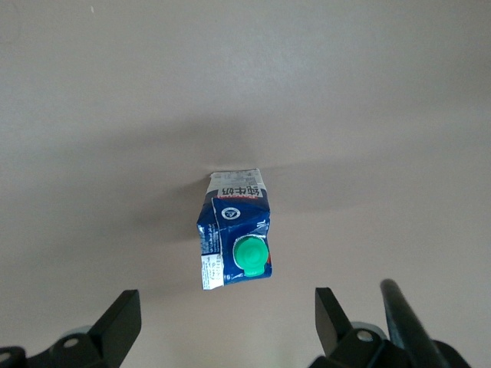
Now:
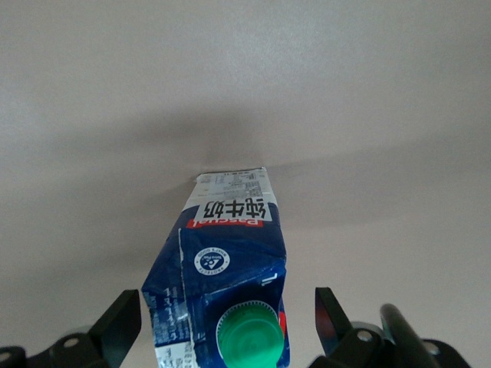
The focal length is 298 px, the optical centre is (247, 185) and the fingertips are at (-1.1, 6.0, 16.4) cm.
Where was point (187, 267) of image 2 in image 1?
[218, 215]
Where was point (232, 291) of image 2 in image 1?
[242, 227]
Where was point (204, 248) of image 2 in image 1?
[226, 208]
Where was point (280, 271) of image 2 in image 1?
[266, 218]
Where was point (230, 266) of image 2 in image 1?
[240, 216]
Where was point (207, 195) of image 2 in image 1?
[221, 184]
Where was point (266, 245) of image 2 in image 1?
[259, 206]
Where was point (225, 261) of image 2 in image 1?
[237, 213]
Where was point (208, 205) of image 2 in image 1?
[223, 189]
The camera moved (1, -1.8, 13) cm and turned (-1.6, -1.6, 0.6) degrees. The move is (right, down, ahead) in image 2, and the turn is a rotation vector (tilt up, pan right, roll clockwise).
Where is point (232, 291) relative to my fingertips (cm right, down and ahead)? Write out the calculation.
Same point in image 1: (242, 227)
Lens distortion: small
Without the rotation = (242, 227) rotated by (1.6, 1.6, -0.6) degrees = (251, 219)
Parallax in y = 219 - 291 = -72 px
Pixels from centre = 219 - 185 = 34 px
Depth = (focal length * move down - pixels from centre * move ahead) / parallax = (298 * (-1.8) - 34 * 13) / (-72) = (-536.4 - 442) / (-72) = -978.4 / (-72) = 13.6 cm
Right of the camera = (x - centre x) * depth / focal length = (232 - 247) * 13.6 / 298 = -0.7 cm
Down from the camera = (y - centre y) * depth / focal length = (291 - 185) * 13.6 / 298 = 4.8 cm
Offset = (right, down, depth) - fingertips = (-0.7, 4.8, 13.6) - (-1.1, 6.0, 16.4) = (0.4, -1.2, -2.8) cm
Between the fingers? maybe
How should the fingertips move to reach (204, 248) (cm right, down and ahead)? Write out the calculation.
Same point in image 1: (226, 208)
Lens distortion: small
Without the rotation = (226, 208) rotated by (1.6, 1.6, -0.6) degrees = (235, 200)
Parallax in y = 200 - 248 = -48 px
Pixels from centre = 200 - 185 = 15 px
Depth = (focal length * move down - pixels from centre * move ahead) / parallax = (298 * (-1.8) - 15 * 13) / (-48) = (-536.4 - 195) / (-48) = -731.4 / (-48) = 15.2 cm
Right of the camera = (x - centre x) * depth / focal length = (204 - 247) * 15.2 / 298 = -2.2 cm
Down from the camera = (y - centre y) * depth / focal length = (248 - 185) * 15.2 / 298 = 3.2 cm
Offset = (right, down, depth) - fingertips = (-2.2, 3.2, 15.2) - (-1.1, 6.0, 16.4) = (-1.1, -2.8, -1.2) cm
Between the fingers? no
